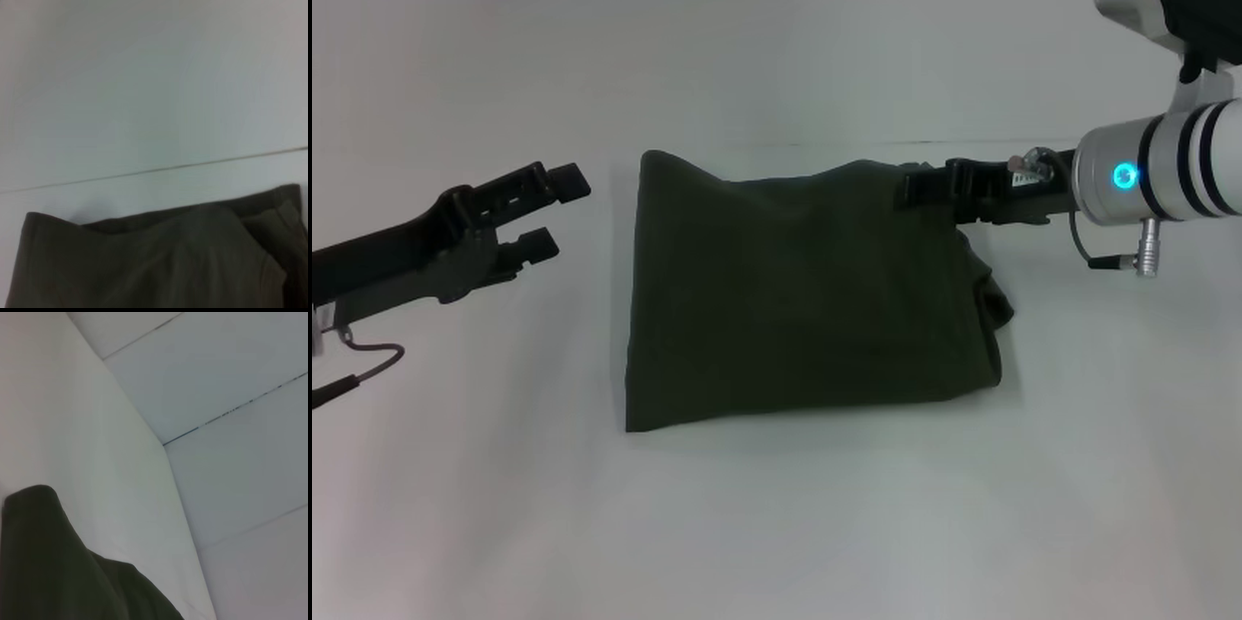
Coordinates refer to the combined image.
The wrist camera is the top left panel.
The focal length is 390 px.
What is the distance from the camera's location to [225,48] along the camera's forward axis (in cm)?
43.1

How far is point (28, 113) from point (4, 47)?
0.279 meters

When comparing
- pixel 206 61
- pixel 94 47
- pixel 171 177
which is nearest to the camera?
pixel 171 177

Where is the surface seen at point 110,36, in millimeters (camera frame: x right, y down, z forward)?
(-65, -175, 579)

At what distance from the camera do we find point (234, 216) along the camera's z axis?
0.262 m

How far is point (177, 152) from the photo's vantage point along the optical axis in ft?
1.223

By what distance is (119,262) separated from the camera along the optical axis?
0.953ft

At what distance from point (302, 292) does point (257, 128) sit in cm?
15.4

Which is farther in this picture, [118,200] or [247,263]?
[118,200]

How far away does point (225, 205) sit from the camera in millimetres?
309

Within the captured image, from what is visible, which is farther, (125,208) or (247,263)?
(125,208)

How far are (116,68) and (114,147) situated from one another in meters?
0.143

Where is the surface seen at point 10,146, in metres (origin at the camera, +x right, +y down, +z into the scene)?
(-0.198, -0.011, 0.532)

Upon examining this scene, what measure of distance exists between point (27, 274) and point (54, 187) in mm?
145

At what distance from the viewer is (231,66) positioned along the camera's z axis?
16.08 inches

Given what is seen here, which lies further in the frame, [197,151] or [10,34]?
[10,34]

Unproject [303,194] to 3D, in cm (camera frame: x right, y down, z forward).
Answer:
(10.8, 3.0, 28.8)

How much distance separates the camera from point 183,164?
36.0 cm

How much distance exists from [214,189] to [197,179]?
21mm

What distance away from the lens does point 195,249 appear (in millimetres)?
258

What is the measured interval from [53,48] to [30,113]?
154 mm

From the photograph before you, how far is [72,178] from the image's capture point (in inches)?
16.79

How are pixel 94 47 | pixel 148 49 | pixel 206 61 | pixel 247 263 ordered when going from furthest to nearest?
pixel 94 47 → pixel 148 49 → pixel 206 61 → pixel 247 263
